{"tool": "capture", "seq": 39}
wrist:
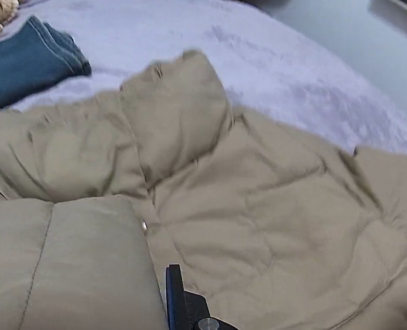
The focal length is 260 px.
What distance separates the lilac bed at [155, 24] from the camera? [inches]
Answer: 24.2 inches
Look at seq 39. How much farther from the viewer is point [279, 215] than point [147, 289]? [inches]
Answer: 4.6 inches
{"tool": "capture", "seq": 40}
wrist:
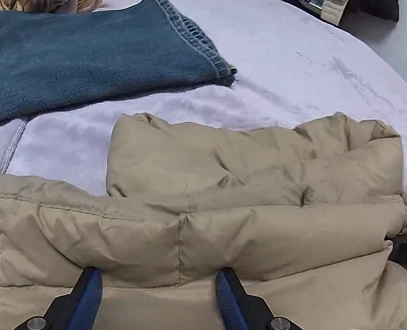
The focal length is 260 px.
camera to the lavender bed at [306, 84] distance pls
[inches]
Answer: 15.6 inches
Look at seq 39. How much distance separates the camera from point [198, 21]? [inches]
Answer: 26.9 inches
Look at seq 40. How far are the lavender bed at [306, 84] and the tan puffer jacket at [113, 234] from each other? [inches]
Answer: 15.5 inches
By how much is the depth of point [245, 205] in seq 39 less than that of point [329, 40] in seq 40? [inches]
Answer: 18.8 inches
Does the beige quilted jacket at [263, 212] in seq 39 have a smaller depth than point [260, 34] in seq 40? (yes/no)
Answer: Yes
